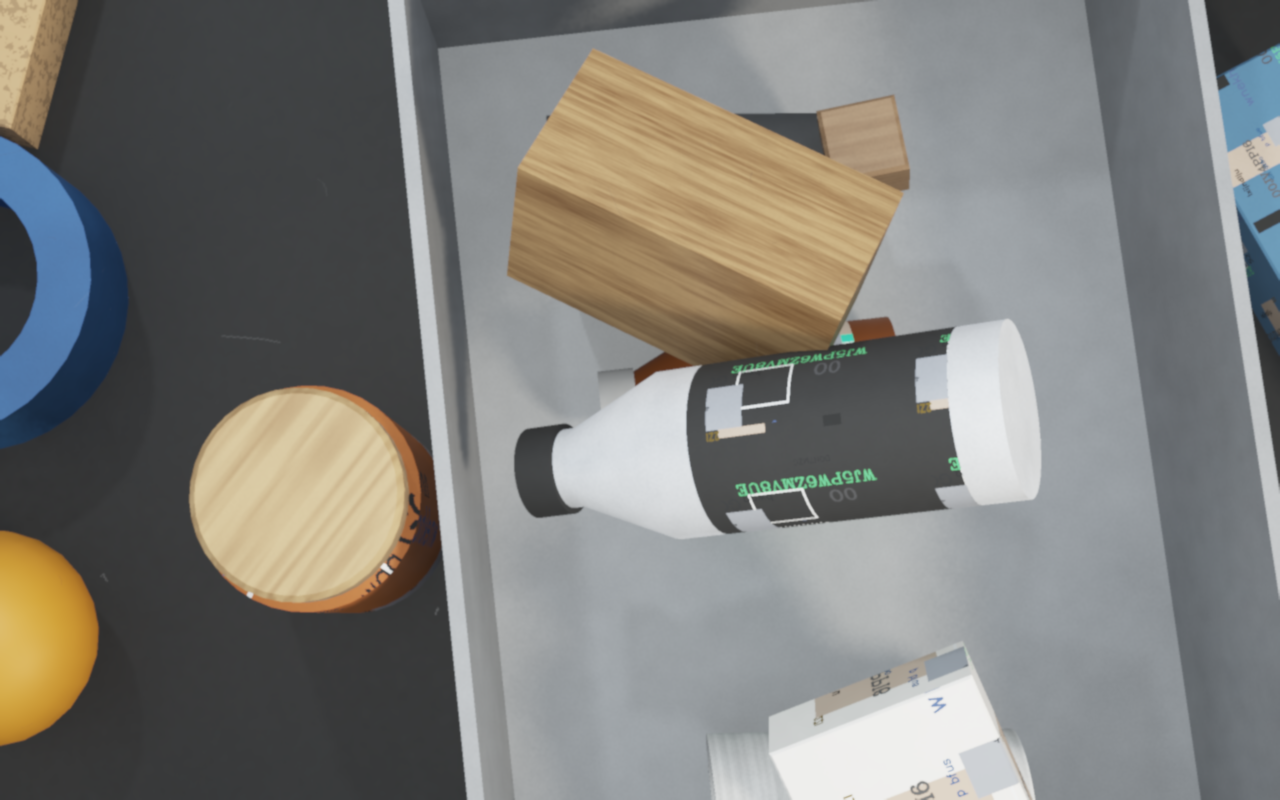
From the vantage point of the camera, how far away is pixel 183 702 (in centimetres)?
68.4

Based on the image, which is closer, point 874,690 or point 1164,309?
point 874,690

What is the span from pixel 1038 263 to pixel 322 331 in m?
0.273

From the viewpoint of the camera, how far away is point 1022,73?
0.708m

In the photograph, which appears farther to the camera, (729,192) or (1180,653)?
(1180,653)

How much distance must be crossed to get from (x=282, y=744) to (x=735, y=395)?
0.787ft

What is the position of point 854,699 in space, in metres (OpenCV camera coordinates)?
(0.070, 0.097, 0.598)

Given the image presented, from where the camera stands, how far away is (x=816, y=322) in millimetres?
552

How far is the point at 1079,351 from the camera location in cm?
69.6

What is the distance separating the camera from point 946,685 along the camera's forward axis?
57.7cm

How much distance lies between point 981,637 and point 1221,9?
0.261 metres

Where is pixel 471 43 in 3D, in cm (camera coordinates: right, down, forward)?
(-6.5, -13.7, 70.9)

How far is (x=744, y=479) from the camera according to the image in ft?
1.827

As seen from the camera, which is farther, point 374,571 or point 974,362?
point 374,571

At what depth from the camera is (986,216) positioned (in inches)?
27.63

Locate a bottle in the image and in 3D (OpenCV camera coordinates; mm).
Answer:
(801, 438), at (48, 11, 548)

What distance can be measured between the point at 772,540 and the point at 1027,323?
0.417 feet

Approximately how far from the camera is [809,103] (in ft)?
2.320
